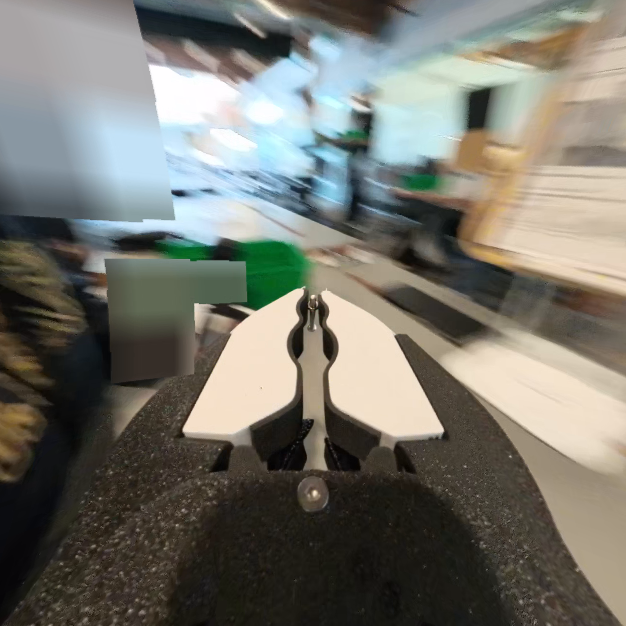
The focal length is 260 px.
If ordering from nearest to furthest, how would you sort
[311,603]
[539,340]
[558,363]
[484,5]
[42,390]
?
[311,603], [42,390], [558,363], [539,340], [484,5]

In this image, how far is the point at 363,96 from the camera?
193.70 inches

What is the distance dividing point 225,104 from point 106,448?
5.411m

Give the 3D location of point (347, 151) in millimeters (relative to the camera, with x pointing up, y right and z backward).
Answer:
(2016, 425, -3277)

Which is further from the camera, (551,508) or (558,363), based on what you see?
(558,363)

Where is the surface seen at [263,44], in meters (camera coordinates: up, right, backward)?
(4.226, -0.778, -4.139)

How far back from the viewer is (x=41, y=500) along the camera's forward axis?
0.630 ft

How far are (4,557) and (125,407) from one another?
165 millimetres

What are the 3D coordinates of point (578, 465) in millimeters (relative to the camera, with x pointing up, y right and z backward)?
(-162, 281, -278)

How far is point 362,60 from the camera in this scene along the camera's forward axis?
4724mm

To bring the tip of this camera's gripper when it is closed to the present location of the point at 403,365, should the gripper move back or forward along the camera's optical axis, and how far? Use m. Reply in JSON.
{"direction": "back", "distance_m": 0.061}

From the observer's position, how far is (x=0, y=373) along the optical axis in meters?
0.189

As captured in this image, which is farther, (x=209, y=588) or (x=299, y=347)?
(x=299, y=347)

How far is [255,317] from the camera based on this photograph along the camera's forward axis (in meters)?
0.104

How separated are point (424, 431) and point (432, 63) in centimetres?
572.4

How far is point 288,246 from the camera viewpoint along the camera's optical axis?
0.646 meters

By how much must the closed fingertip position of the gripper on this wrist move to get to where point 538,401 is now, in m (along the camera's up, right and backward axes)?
(-0.127, 0.298, -0.204)

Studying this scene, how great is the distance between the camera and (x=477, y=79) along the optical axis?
11.495ft

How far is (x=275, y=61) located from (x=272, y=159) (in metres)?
1.416

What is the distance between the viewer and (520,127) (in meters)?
3.065

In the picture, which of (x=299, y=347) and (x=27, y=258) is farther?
(x=27, y=258)

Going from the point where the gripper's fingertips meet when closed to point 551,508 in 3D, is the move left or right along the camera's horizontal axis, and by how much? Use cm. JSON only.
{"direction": "right", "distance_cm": 22.0}

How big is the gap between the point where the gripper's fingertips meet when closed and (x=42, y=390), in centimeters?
24.3

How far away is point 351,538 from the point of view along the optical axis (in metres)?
0.043

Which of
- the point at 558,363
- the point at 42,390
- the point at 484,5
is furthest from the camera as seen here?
the point at 484,5

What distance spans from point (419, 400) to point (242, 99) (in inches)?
220.77

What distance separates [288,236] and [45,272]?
0.775 m
